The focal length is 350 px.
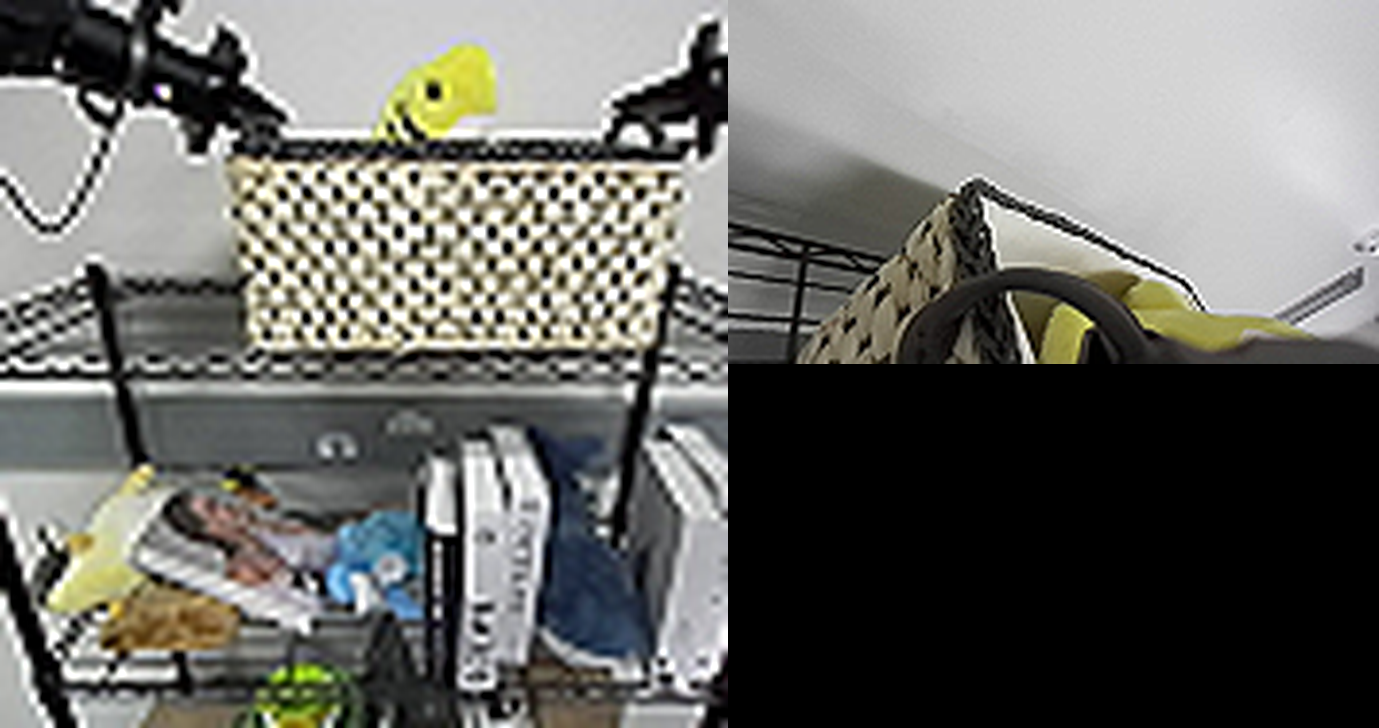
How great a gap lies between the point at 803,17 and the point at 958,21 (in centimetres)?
10.1

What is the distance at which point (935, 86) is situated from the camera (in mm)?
295

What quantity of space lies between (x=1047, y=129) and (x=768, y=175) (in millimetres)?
255

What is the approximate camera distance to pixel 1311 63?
1.389ft

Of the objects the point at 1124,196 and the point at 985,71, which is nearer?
the point at 985,71

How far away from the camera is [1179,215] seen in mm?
584

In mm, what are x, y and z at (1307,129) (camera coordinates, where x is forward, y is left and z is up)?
(526, -394, 95)

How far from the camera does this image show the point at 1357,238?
1.017m

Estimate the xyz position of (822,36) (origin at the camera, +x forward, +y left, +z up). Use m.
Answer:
(0.238, 0.156, 0.107)

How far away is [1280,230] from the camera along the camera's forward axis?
0.780 m

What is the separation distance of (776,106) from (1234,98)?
0.464 m

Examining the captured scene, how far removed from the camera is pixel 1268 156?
0.544 metres

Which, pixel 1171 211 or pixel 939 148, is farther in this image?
pixel 1171 211

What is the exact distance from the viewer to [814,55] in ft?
0.802

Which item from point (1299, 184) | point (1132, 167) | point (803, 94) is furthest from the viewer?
point (1299, 184)

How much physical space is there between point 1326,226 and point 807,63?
1070 mm

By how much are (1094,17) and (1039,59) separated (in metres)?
0.059

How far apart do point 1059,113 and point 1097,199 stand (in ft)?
0.546

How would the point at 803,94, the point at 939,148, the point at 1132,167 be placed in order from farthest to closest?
the point at 1132,167, the point at 939,148, the point at 803,94

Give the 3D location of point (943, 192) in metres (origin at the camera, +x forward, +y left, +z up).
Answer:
(0.381, 0.116, 0.000)

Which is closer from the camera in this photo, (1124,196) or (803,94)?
(803,94)

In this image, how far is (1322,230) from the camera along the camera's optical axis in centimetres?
87.2

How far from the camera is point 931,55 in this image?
0.904 ft
